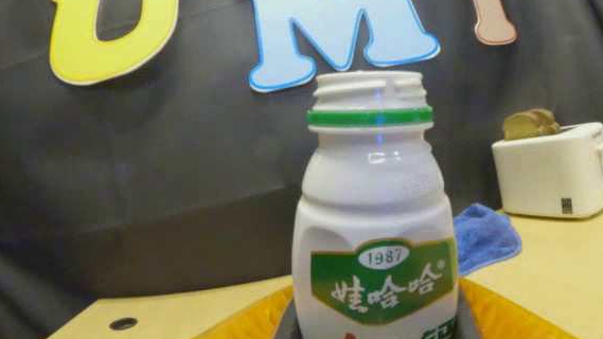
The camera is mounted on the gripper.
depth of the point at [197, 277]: 636 millimetres
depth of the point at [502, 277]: 402 millimetres
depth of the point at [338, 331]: 102 millimetres
